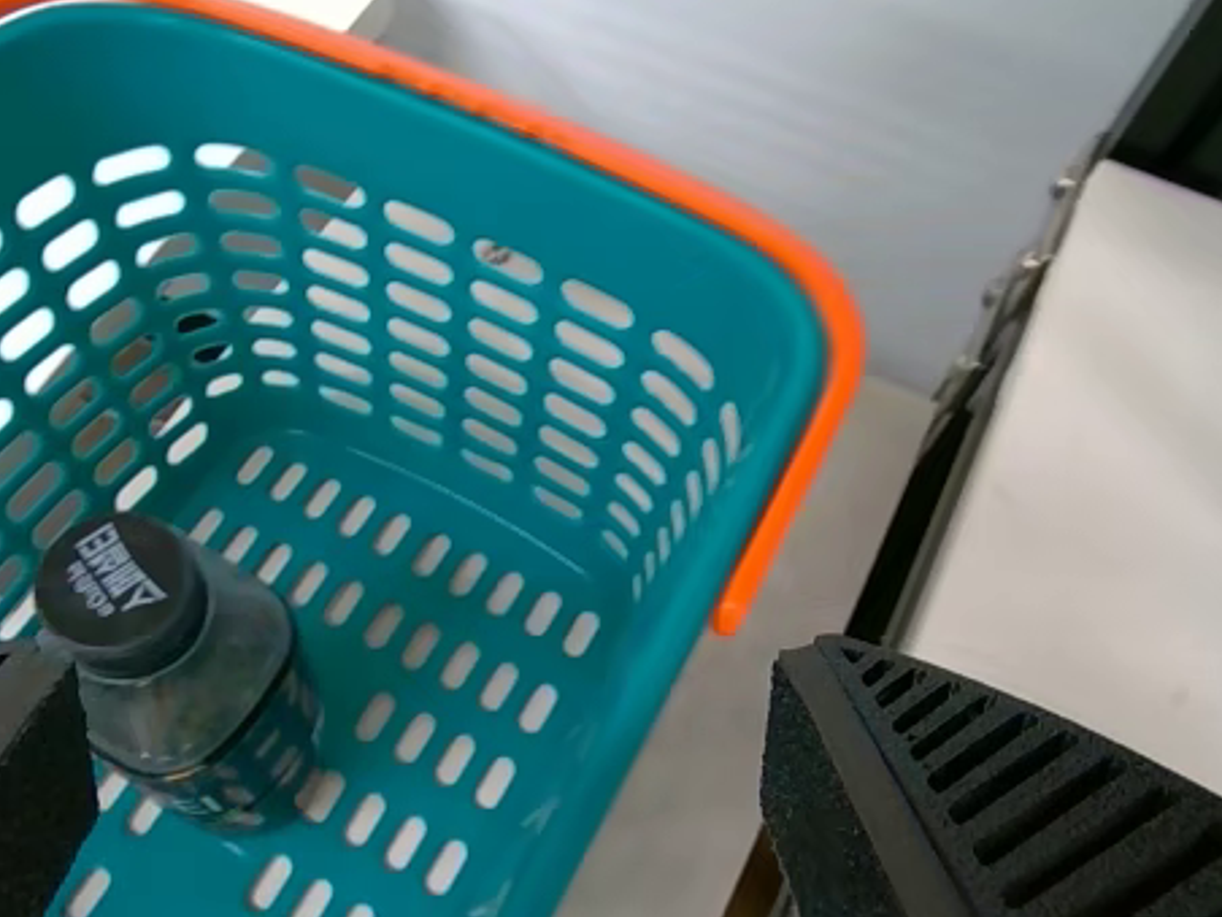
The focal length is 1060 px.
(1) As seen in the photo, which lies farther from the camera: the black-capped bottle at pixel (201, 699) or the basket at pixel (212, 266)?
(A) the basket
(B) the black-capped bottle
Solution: A
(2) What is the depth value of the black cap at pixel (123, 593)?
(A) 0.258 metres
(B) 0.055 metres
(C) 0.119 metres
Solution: A
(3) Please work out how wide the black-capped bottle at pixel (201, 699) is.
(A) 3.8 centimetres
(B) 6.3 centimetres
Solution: B
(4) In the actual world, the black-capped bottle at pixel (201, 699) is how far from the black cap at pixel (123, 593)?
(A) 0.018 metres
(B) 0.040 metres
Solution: B
